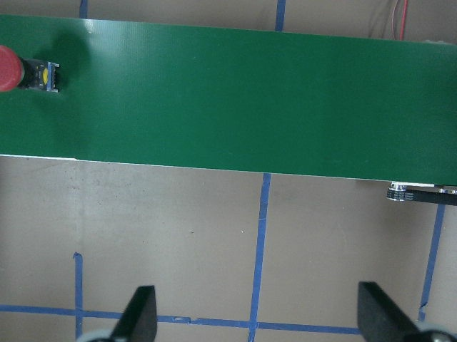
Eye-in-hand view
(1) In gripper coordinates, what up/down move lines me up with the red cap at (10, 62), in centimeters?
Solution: Move the gripper 13.9 centimeters up.
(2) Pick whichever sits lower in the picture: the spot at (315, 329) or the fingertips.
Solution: The spot at (315, 329) is lower in the picture.
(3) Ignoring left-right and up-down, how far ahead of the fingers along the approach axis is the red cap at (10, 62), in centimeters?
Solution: Close to 13.8 centimeters.
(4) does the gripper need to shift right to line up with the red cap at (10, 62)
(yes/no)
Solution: no
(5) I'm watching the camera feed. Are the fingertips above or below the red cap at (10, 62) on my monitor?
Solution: In the shot, the fingertips are below the red cap at (10, 62).
